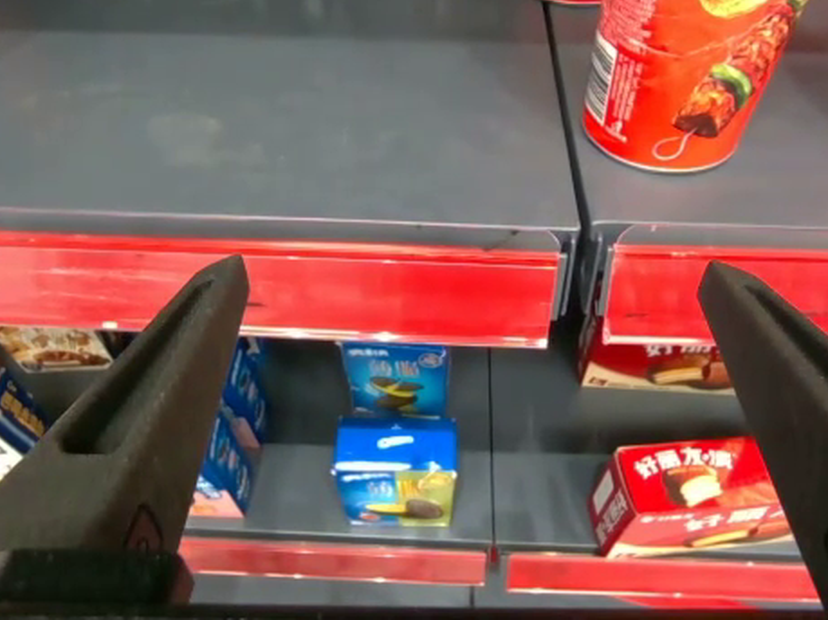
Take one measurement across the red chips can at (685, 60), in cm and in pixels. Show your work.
Real span ~ 6.4 cm
Edges: (596, 44), (770, 77)
Span in pixels = sqrt((770 - 596)**2 + (77 - 44)**2) = 177 px
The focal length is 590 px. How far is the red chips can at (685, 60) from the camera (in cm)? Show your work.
Depth = focal length * real span / span in pixels = 590 * 6.4 / 177 = 21.3 cm
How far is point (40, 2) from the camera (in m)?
0.34
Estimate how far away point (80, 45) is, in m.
0.31
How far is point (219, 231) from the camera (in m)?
0.23
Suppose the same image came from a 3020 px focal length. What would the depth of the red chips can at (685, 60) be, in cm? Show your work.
Depth = focal length * real span / span in pixels = 3020 * 6.4 / 177 = 109.2 cm
